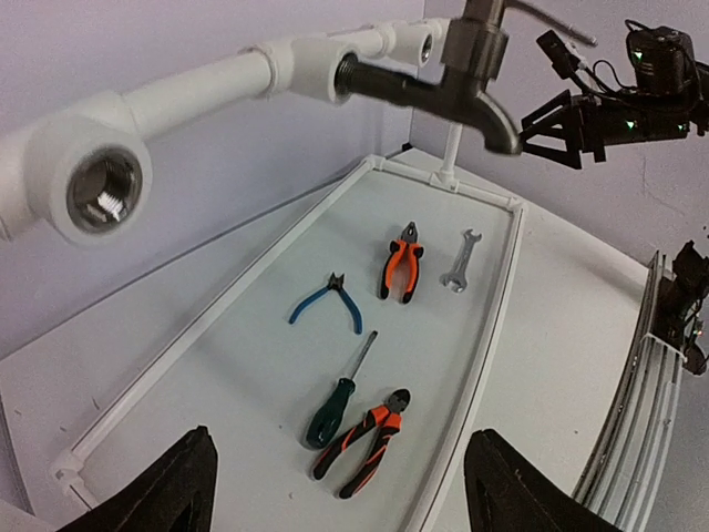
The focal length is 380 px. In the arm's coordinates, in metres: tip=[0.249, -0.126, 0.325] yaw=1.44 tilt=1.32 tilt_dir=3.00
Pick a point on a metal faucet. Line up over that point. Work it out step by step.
Metal faucet: pixel (476, 39)
Where the gripper would land: below the image
Gap right in the image ~ 0.062 m
Gap up in the image ~ 0.150 m
Image right, in the arm's axes = (cos(yaw), sin(yaw)) = (cos(1.44), sin(1.44)) = (0.130, 0.991)
Image up, in the arm's axes = (-sin(yaw), cos(yaw)) = (-0.991, 0.130)
Move = gap right * image right + gap up * image up = 0.062 * (0.130, 0.991) + 0.150 * (-0.991, 0.130) = (-0.141, 0.081) m
Target = tip + move = (0.249, -0.126) + (-0.141, 0.081) = (0.108, -0.045) m
Distance to move = sqrt((-0.141)**2 + 0.081**2) = 0.163 m
Lined up before moving (within 0.02 m)? 0.163 >= 0.02, so no
